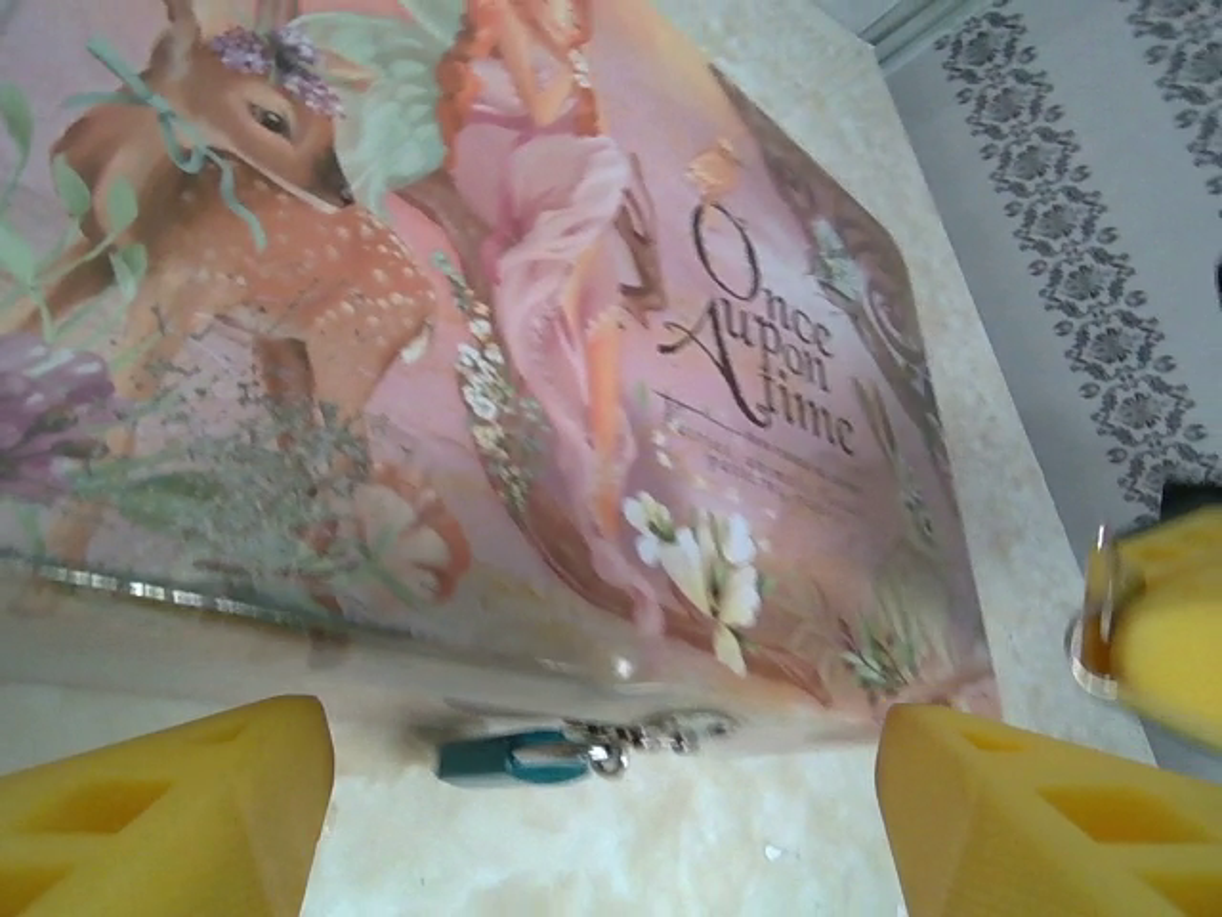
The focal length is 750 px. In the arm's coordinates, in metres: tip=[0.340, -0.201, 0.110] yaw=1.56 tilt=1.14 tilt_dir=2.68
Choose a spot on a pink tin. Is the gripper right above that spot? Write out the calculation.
Pink tin: at (575, 344)
Going straight down, the gripper lands at: (542, 749)
Error right in the picture ≈ 0.001 m
Error up in the picture ≈ 0.068 m
Picture right, in the arm's axes = (cos(yaw), sin(yaw)) = (cos(1.56), sin(1.56)) = (0.011, 1.000)
Picture up, in the arm's axes = (-sin(yaw), cos(yaw)) = (-1.000, 0.011)
Move = error right × picture right + error up × picture up = 0.001 × (0.011, 1.000) + 0.068 × (-1.000, 0.011) = (-0.068, 0.002) m
Target = tip + move = (0.340, -0.201) + (-0.068, 0.002) = (0.272, -0.199) m
Distance to move = √((-0.068)² + 0.002²) = 0.068 m
Lined up (within 0.02 m)? 0.068 ≥ 0.02, so no
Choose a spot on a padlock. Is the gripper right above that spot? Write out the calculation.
Padlock: at (520, 759)
Going straight down, the gripper lands at: (542, 749)
Error right in the picture ≈ 0.030 m (measured in the arm's xy plane; from this camera angle, the point appears left of the landing spot)
Error up in the picture ≈ 0.005 m
Picture right, in the arm's axes = (cos(yaw), sin(yaw)) = (cos(1.56), sin(1.56)) = (0.011, 1.000)
Picture up, in the arm's axes = (-sin(yaw), cos(yaw)) = (-1.000, 0.011)
Move = error right × picture right + error up × picture up = 0.030 × (0.011, 1.000) + 0.005 × (-1.000, 0.011) = (-0.005, 0.030) m
Target = tip + move = (0.340, -0.201) + (-0.005, 0.030) = (0.335, -0.171) m
Distance to move = √((-0.005)² + 0.030²) = 0.030 m
Lined up (within 0.02 m)? 0.030 ≥ 0.02, so no
